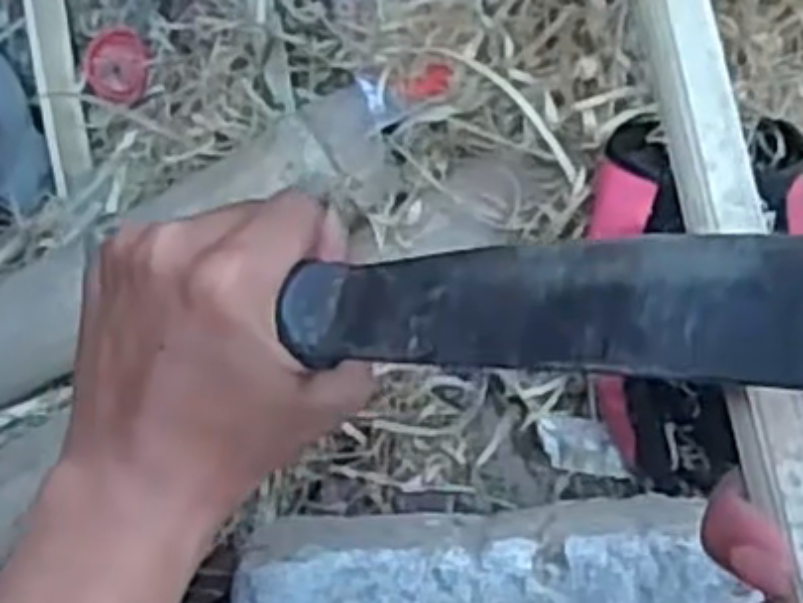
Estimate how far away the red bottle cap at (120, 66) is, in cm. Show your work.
Edges: (118, 26), (118, 105)
Actual span ~ 3.8 cm
Span in pixels = 105 - 26 = 79 px
Focal length ~ 1290 px
Depth = focal length * actual span / span in pixels = 1290 * 3.8 / 79 = 62.1 cm
